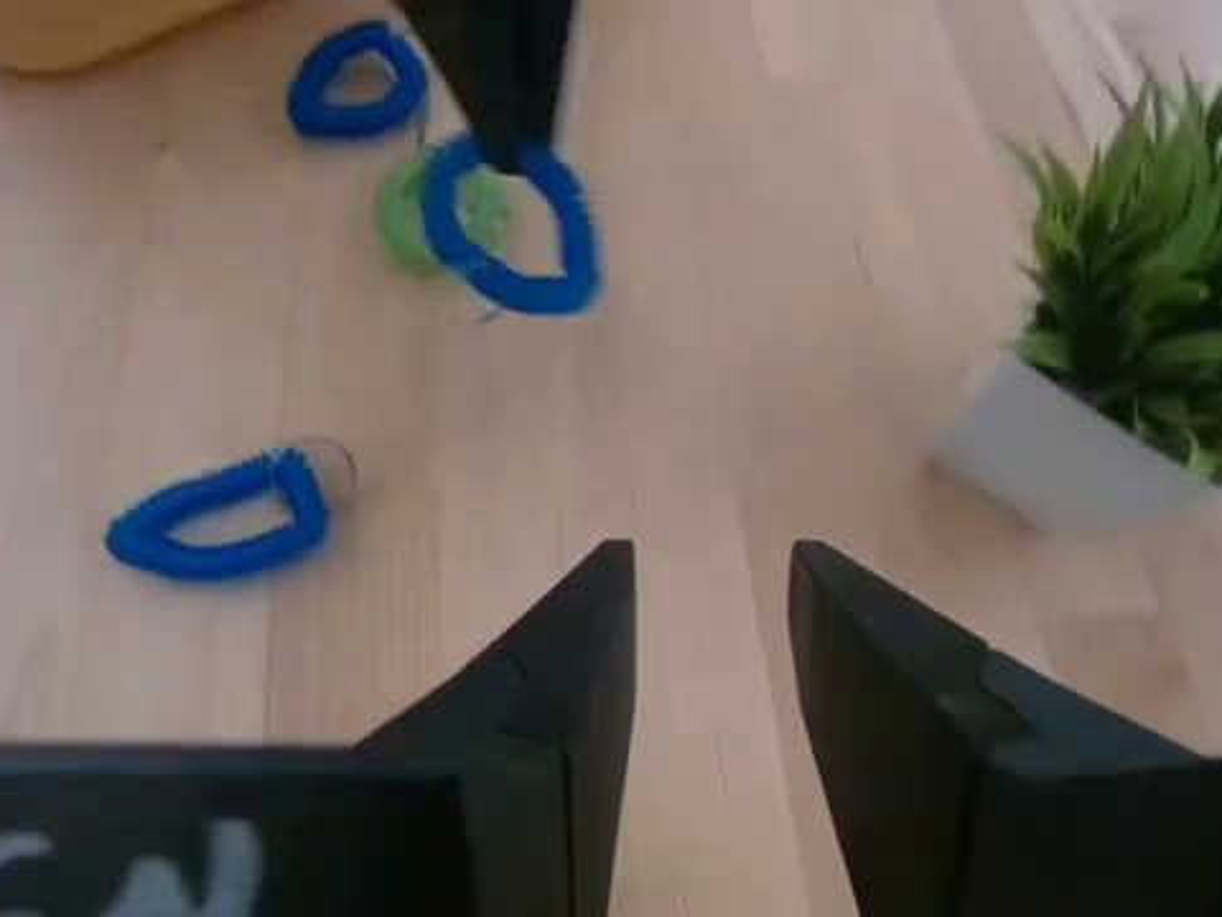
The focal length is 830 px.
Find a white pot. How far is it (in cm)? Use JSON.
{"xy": [1032, 447], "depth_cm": 24.2}
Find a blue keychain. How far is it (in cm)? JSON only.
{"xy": [276, 472], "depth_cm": 23.8}
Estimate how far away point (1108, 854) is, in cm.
4.7
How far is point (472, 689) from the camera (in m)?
0.07
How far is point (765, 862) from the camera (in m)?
0.22
